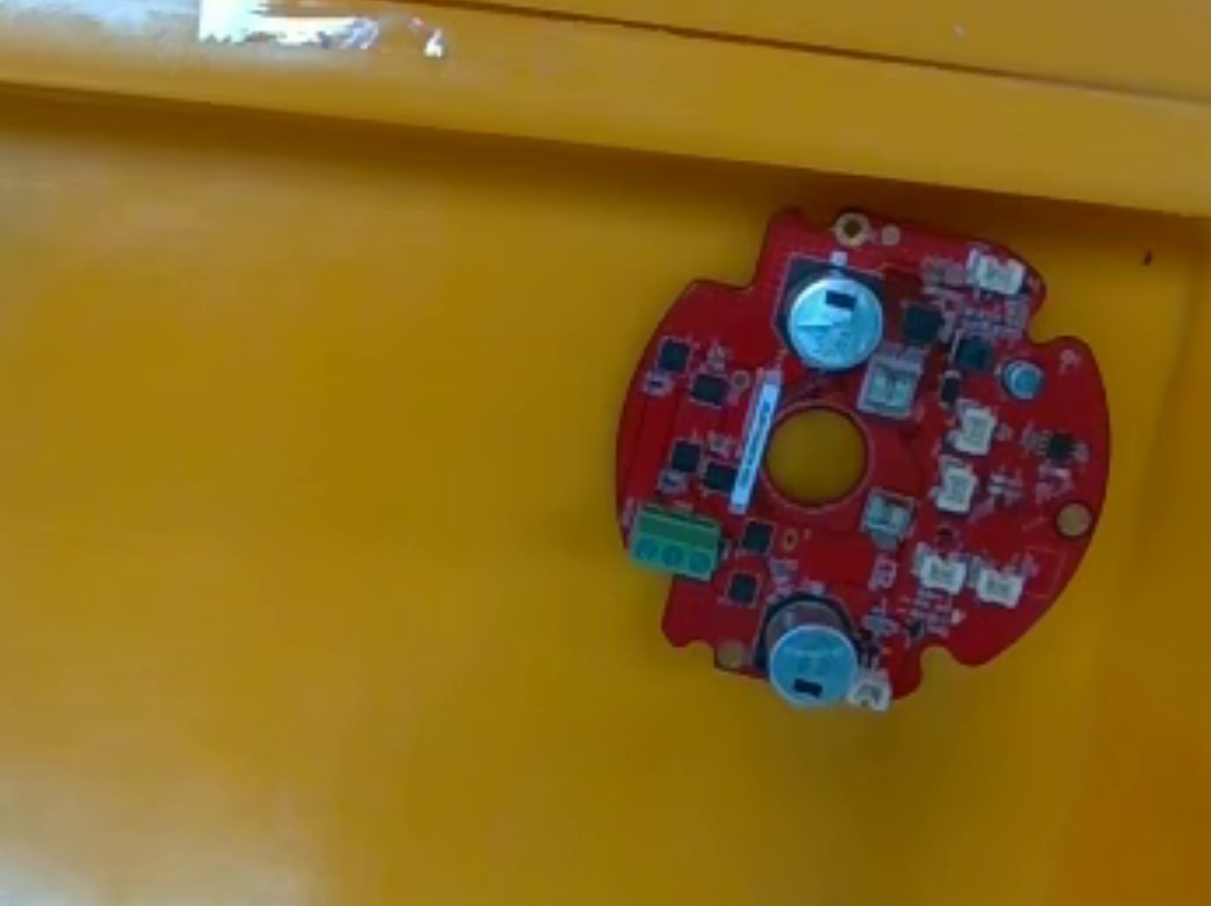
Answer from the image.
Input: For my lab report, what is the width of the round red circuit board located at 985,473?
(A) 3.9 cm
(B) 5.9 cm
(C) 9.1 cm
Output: C
